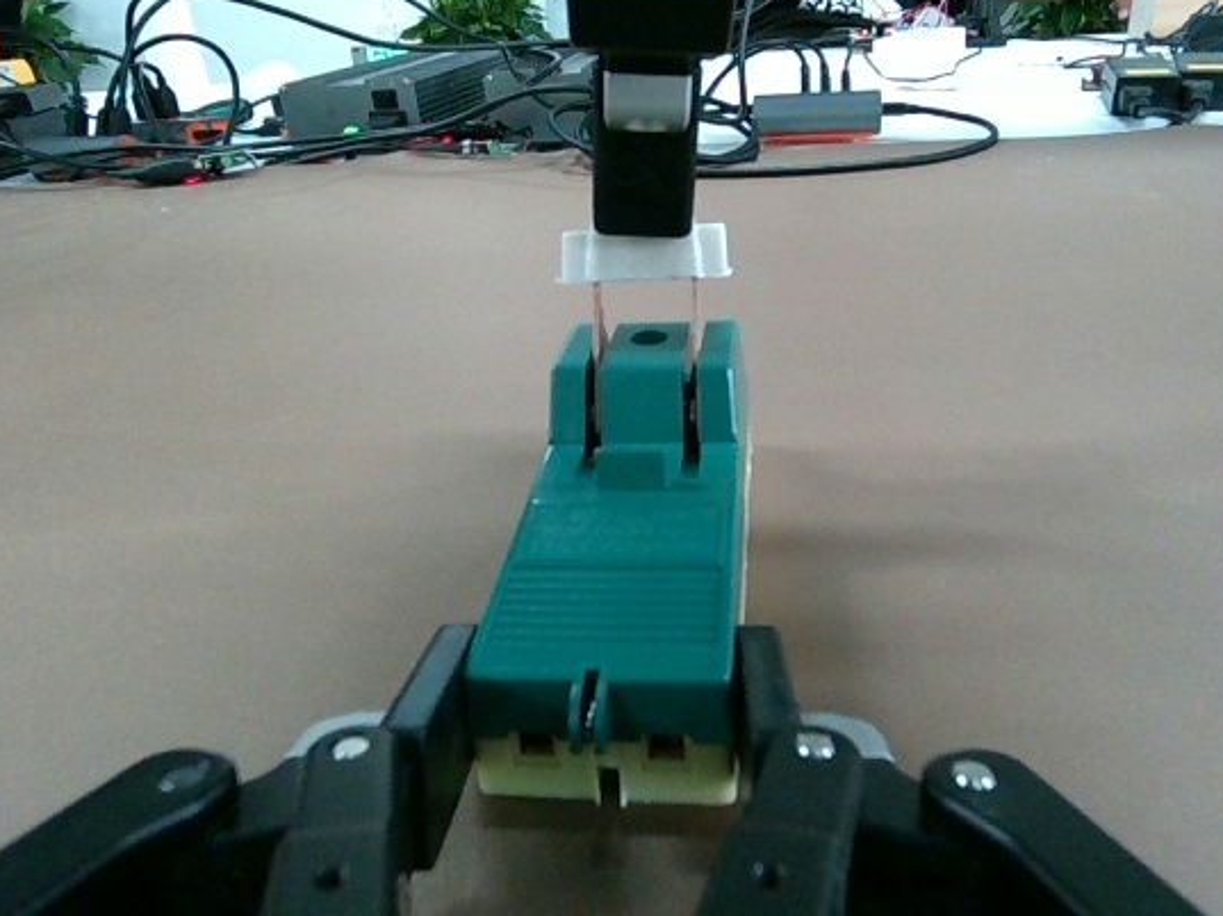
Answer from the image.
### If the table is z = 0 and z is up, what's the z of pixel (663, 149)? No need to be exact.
Pixel (663, 149) is 9 cm above the table.

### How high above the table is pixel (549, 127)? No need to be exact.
Measured up from the table, pixel (549, 127) is at 2 cm.

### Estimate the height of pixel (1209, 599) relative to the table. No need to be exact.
Measured up from the table, pixel (1209, 599) is at 0 cm.

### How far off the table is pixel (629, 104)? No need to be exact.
Relative to the table, the height of pixel (629, 104) is 10 cm.

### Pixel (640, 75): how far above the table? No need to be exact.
Pixel (640, 75) is 11 cm above the table.

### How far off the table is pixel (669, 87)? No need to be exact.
Relative to the table, the height of pixel (669, 87) is 10 cm.

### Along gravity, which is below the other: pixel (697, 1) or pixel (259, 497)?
The one that's lower is pixel (259, 497).

